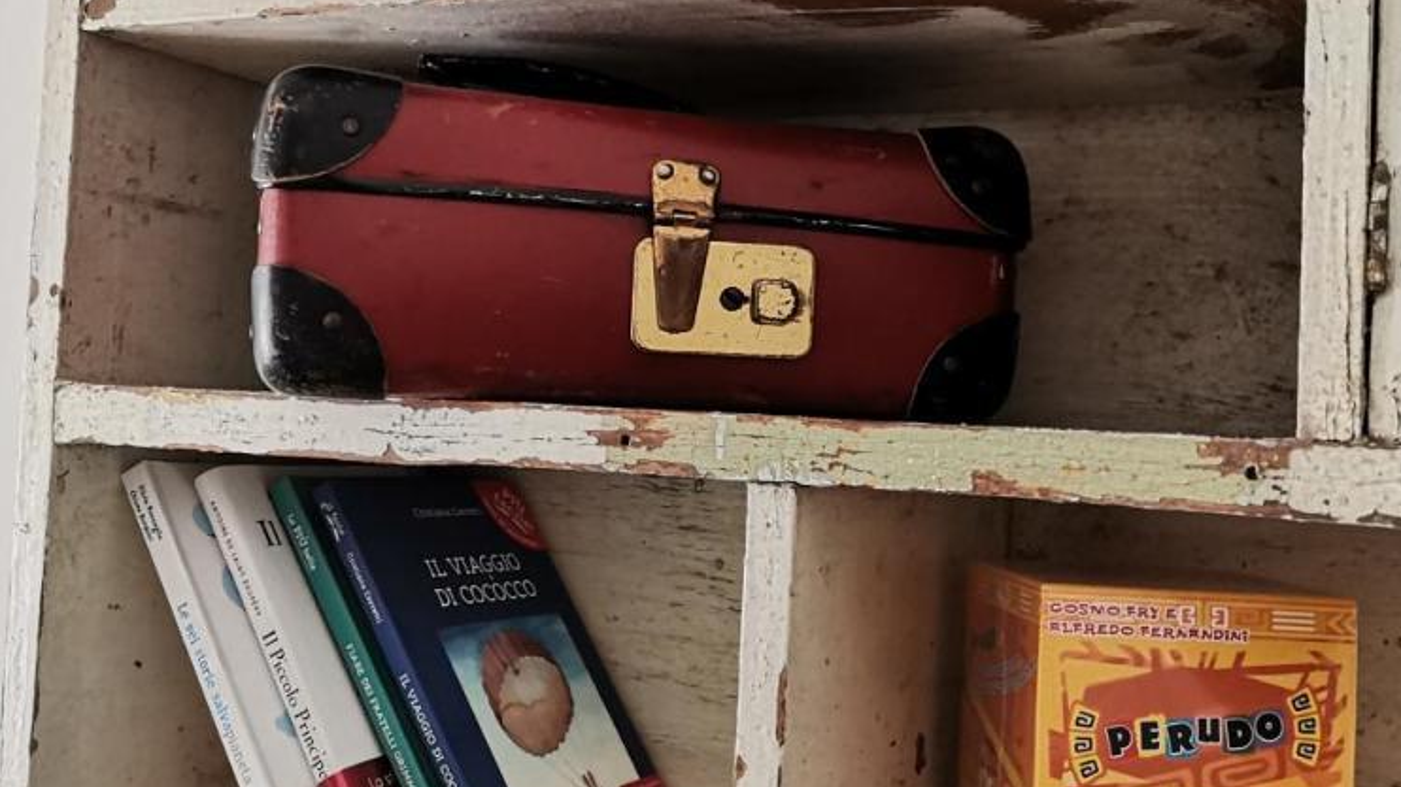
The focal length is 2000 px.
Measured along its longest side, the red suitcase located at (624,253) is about 29.4 centimetres.
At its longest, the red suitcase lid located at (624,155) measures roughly 30.3 centimetres.
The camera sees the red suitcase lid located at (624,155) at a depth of 78.7 centimetres.
